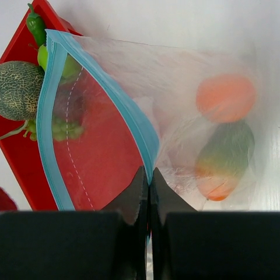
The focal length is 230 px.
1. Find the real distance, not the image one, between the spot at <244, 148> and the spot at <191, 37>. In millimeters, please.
194 millimeters
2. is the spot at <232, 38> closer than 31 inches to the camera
yes
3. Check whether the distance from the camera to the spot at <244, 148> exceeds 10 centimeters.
yes
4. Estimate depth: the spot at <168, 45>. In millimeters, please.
384 millimeters
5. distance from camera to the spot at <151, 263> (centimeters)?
10 centimeters
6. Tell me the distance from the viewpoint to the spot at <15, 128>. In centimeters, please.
54 centimeters
